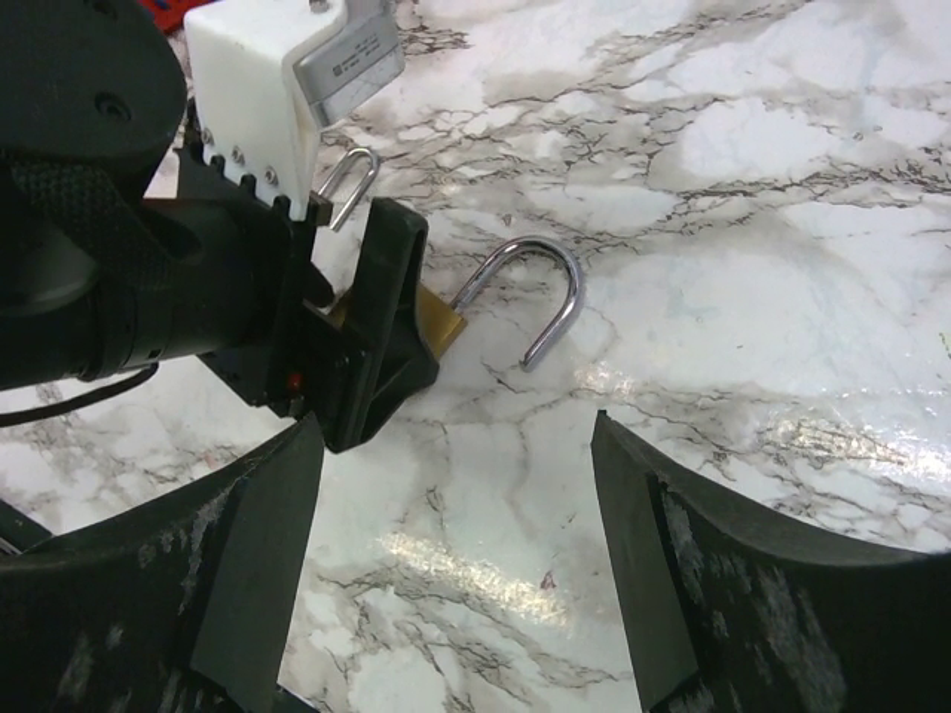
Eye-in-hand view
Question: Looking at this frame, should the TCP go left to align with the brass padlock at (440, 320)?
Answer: Yes.

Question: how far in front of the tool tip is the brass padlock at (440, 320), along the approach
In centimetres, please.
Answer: 12.7

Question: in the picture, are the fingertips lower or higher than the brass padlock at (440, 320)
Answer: Lower.

